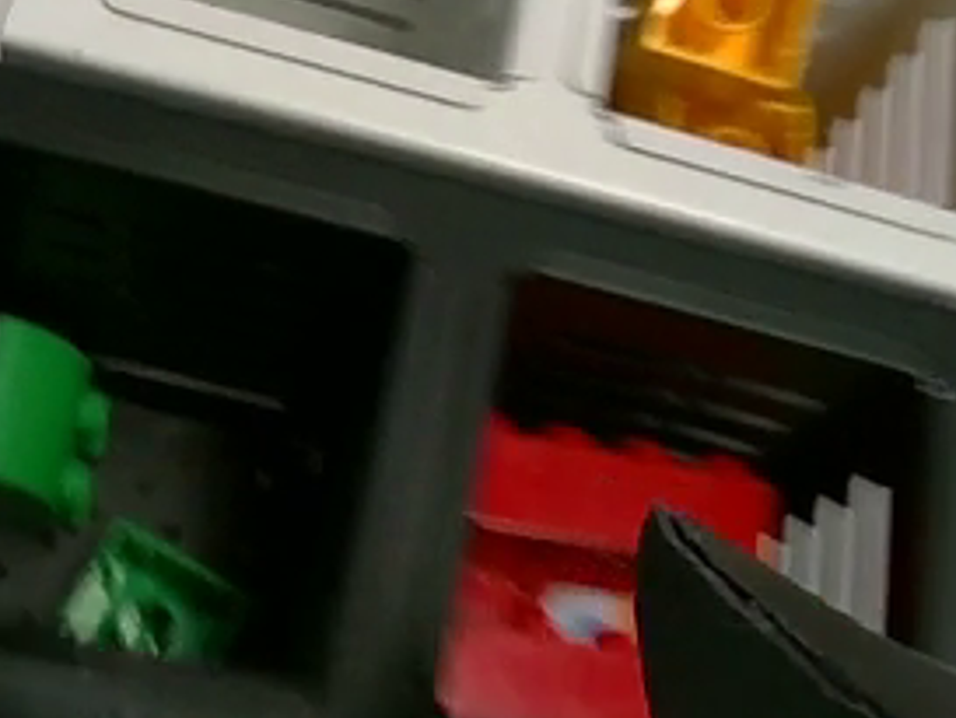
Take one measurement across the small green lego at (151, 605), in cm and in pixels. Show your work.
Physical size ~ 3.3 cm
Endpoints: (84, 572), (225, 643)
Size in the image = sqrt((225 - 84)**2 + (643 - 572)**2) = 158 px
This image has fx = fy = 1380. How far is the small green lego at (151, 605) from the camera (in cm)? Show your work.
Distance = focal length * physical size / size in the image = 1380 * 3.3 / 158 = 28.8 cm
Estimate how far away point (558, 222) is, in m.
0.231
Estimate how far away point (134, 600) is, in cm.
28.5
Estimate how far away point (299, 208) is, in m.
0.224
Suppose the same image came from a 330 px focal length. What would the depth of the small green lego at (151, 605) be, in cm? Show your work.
Distance = focal length * physical size / size in the image = 330 * 3.3 / 158 = 6.9 cm
